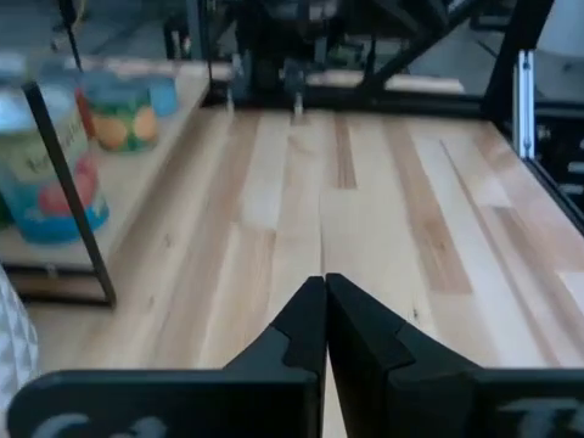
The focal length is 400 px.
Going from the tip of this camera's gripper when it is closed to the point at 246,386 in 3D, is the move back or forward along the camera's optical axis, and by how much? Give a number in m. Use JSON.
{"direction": "back", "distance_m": 0.075}

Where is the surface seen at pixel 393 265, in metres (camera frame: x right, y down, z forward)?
(0.094, 0.044, 0.367)

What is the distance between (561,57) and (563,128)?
11.946 feet

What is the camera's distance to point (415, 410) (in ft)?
0.164

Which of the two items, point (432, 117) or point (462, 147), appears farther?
point (432, 117)

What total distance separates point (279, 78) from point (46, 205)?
0.429 m

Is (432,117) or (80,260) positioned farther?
(432,117)

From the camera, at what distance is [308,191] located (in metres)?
0.452

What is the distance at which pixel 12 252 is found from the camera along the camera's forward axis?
0.290m

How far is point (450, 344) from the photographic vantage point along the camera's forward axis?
11.87 inches

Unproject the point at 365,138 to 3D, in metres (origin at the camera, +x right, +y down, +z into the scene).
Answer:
(0.104, -0.115, 0.563)

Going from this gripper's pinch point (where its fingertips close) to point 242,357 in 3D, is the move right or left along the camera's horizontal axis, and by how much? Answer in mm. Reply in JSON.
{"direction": "left", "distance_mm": 17}

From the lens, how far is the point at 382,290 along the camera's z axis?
341 millimetres

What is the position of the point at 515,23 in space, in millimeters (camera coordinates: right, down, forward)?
(314, -274, 555)

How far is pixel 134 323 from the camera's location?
0.302 m

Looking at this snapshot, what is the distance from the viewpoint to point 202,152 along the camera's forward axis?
510 millimetres

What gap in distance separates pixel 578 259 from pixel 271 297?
0.995 ft

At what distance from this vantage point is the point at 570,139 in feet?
2.055

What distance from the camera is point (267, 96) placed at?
24.22 inches

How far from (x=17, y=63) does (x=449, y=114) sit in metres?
0.568

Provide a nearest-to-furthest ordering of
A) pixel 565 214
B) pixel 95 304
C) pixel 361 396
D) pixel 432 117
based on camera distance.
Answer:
pixel 361 396, pixel 95 304, pixel 565 214, pixel 432 117

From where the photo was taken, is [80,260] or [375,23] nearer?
[80,260]

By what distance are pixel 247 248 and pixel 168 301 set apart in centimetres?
8.9

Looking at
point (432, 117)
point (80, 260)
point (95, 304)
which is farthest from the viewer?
point (432, 117)

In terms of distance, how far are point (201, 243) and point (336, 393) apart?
0.609ft

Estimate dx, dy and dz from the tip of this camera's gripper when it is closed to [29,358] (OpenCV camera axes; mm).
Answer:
(-176, 69, 137)

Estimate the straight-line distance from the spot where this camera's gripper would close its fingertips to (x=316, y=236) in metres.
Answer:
0.283
